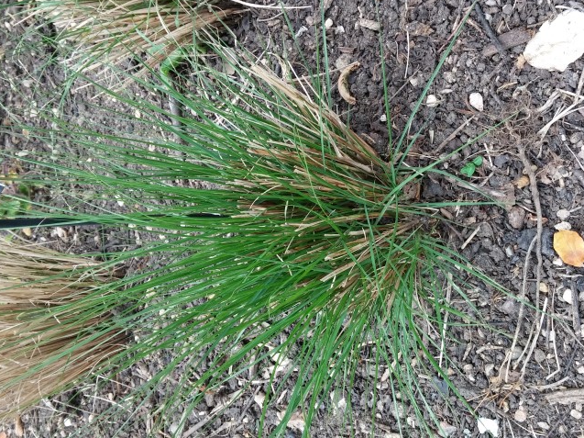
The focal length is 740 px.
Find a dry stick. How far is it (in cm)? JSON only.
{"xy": [538, 231], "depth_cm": 74.5}
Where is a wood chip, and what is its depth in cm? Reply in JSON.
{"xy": [571, 397], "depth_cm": 76.0}
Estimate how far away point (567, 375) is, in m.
0.764
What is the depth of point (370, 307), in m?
0.754
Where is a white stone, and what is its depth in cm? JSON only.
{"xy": [563, 40], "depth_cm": 73.5}
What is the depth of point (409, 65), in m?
0.790
